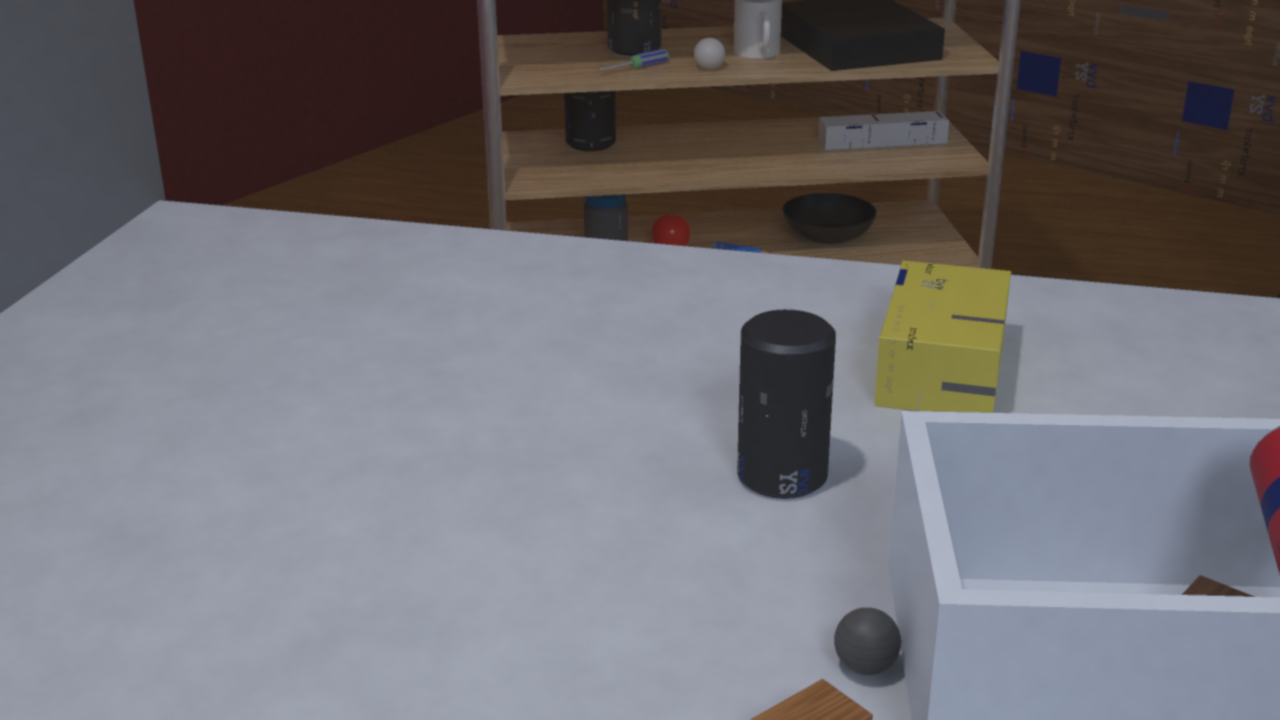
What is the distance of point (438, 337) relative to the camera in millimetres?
1317

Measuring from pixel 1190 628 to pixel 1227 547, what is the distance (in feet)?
0.717

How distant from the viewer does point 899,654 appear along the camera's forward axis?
3.049 ft

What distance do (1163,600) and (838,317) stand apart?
599mm

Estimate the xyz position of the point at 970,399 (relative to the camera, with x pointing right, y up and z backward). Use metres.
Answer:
(0.256, -0.031, -1.179)

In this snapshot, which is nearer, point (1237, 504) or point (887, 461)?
point (1237, 504)

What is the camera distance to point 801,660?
92.5cm

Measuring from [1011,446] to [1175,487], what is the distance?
4.24 inches

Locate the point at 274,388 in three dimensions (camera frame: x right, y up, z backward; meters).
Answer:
(-0.297, -0.023, -1.237)

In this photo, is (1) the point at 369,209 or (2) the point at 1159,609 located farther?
(1) the point at 369,209

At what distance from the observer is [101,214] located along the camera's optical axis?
150.7cm

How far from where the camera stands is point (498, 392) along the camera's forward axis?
1.229 meters

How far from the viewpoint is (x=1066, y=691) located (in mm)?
797

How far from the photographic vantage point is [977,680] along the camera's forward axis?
2.615 feet

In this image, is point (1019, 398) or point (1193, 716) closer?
point (1193, 716)

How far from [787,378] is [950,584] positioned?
0.273 meters

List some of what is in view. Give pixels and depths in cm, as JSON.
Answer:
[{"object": "can", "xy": [785, 402], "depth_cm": 104.5}]

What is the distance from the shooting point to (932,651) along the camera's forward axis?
0.798 metres
